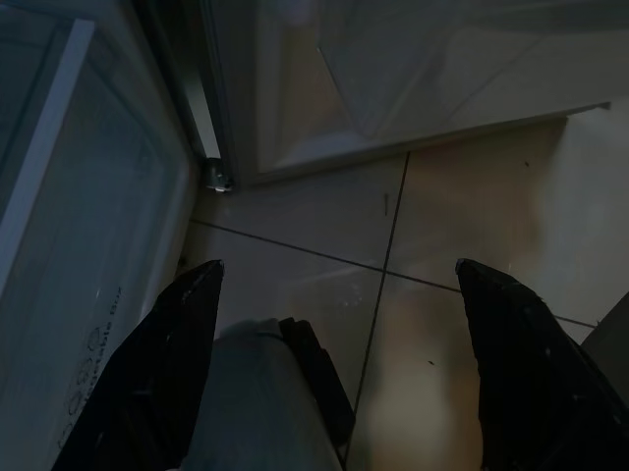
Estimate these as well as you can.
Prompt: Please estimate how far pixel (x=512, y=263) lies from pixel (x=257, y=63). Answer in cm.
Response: 43.8 centimeters

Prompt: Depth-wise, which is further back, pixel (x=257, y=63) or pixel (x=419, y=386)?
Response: pixel (x=419, y=386)

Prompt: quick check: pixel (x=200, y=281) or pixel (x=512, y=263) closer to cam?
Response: pixel (x=200, y=281)

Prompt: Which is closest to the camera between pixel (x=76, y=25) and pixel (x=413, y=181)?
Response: pixel (x=76, y=25)

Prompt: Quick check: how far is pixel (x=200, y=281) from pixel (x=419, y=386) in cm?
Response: 46.7 centimeters

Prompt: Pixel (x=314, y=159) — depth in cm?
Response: 48.5 centimeters

